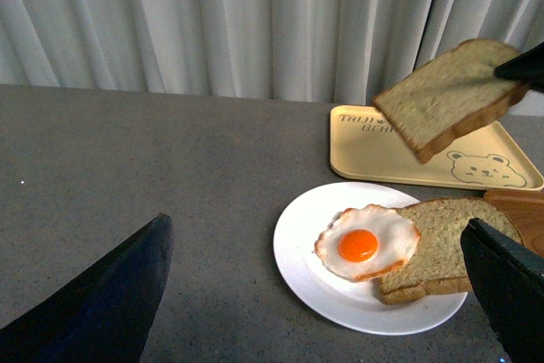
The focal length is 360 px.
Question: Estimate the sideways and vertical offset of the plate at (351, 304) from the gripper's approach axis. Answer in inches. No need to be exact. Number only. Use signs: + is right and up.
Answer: (2, -9)

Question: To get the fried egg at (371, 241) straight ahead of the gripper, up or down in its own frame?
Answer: down

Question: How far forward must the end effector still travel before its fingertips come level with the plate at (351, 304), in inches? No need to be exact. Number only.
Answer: 6

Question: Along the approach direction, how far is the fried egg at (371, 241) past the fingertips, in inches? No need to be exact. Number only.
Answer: 8

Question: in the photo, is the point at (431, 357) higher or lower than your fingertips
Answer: lower

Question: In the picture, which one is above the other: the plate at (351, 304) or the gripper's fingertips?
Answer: the gripper's fingertips

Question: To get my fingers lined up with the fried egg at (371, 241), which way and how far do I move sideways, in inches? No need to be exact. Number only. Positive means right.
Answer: 3

